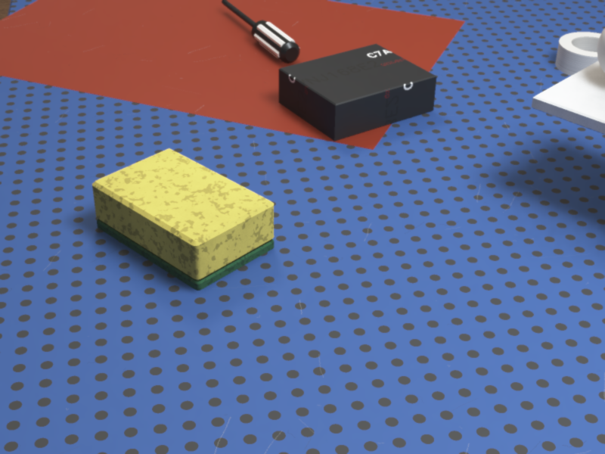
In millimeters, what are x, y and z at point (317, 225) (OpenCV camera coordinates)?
(9, -1, 555)

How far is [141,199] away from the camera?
51.8 centimetres

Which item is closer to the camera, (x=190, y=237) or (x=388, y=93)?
(x=190, y=237)

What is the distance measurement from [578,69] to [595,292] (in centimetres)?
28.1

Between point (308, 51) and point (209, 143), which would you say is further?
point (308, 51)

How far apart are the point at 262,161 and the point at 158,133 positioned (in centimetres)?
8.2

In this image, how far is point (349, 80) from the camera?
0.658 m

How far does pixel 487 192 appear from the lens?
0.589m

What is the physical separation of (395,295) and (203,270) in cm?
10.1

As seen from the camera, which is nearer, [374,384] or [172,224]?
[374,384]

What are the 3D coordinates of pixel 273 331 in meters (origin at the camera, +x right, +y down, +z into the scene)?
(-0.015, 0.052, 0.473)

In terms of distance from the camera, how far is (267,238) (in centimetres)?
52.5

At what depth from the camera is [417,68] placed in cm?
67.7

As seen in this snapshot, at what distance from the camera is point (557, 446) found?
411mm

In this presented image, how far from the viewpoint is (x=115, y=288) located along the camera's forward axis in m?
0.502

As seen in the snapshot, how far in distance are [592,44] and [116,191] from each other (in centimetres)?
42.7

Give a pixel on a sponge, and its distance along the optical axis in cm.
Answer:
(184, 217), 50.3 cm

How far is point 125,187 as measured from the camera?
0.528 meters
